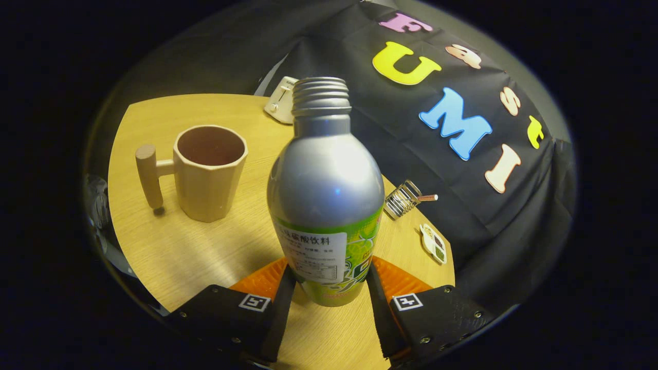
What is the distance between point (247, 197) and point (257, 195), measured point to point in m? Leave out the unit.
0.020
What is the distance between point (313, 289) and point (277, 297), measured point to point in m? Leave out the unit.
0.039
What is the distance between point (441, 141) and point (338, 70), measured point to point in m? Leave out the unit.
0.643
